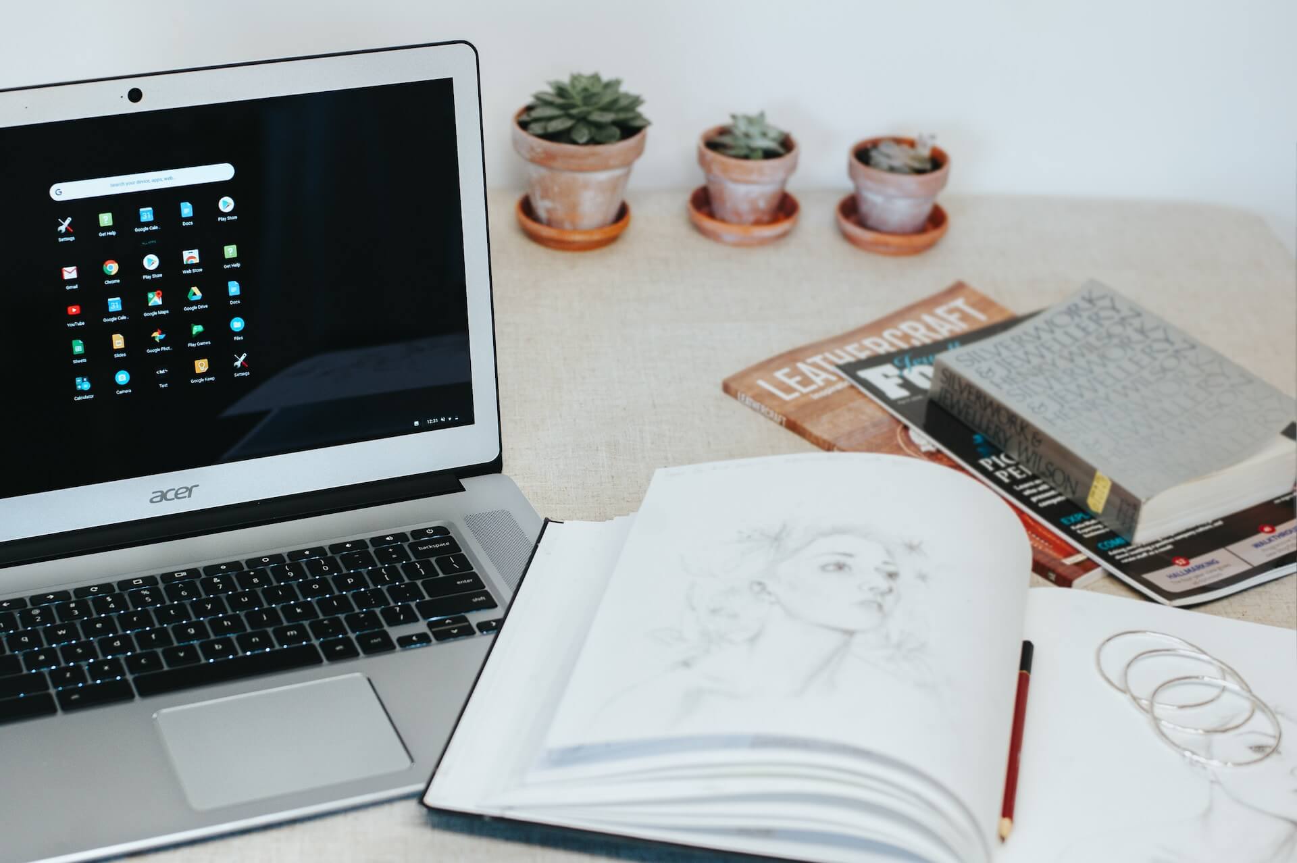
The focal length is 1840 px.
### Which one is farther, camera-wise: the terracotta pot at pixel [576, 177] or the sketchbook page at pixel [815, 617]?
The farther one is the terracotta pot.

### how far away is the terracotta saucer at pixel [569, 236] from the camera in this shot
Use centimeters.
That's 126.3 cm.

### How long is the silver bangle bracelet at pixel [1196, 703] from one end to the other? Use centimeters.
6.5 cm, roughly.

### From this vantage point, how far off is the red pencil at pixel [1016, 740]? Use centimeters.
I'd say 83.7 cm.

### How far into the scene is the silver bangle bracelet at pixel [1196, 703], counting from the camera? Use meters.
Maybe 0.865 m.

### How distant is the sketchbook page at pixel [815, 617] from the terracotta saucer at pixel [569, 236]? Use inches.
19.8 in

